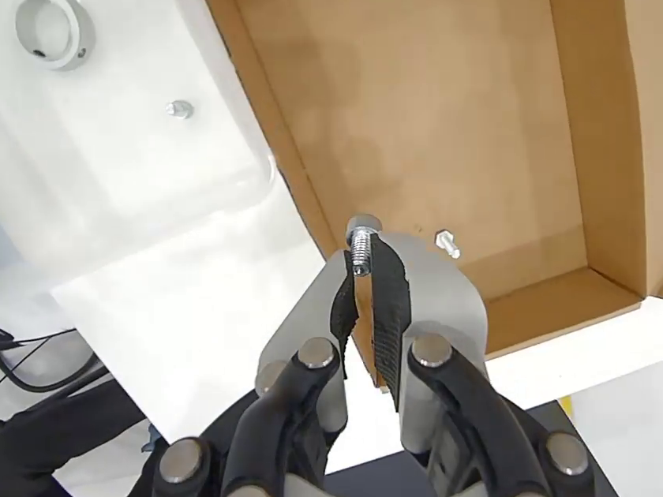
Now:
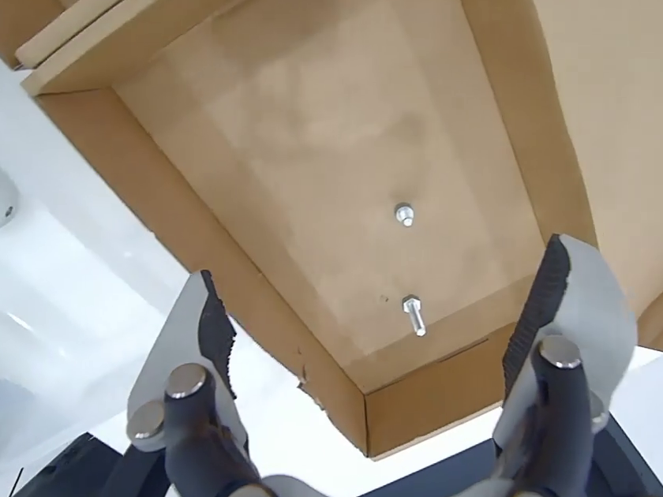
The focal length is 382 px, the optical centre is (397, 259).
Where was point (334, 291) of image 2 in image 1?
[371, 208]
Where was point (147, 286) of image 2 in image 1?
[227, 90]
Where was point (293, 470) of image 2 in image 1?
hidden
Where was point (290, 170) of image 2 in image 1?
[359, 71]
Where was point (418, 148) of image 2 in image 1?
[479, 75]
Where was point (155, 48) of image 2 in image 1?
out of view
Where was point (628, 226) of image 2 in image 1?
out of view
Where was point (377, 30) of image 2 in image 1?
out of view
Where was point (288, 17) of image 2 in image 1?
out of view
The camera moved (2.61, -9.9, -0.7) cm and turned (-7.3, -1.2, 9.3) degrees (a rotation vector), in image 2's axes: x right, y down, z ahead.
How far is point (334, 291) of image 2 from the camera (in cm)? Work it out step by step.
In image 1: (371, 208)
Lens distortion: small
Without the rotation = (371, 208) rotated by (7.3, 1.2, -9.3) degrees = (366, 162)
Disparity in y = 162 - 291 = -129 px
Pixels from centre = 162 - 259 = -97 px
Depth = (focal length * move down - pixels from centre * move ahead) / disparity = (382 * (-9.9) - (-97) * (-0.7)) / (-129) = (-3781.8 - 67.9) / (-129) = -3849.7 / (-129) = 29.8 cm
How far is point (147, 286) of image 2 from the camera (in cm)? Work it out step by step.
In image 1: (227, 90)
Lens distortion: small
Without the rotation = (227, 90) rotated by (7.3, 1.2, -9.3) degrees = (196, 62)
Disparity in y = 62 - 286 = -224 px
Pixels from centre = 62 - 259 = -197 px
Depth = (focal length * move down - pixels from centre * move ahead) / disparity = (382 * (-9.9) - (-197) * (-0.7)) / (-224) = (-3781.8 - 137.9) / (-224) = -3919.7 / (-224) = 17.5 cm
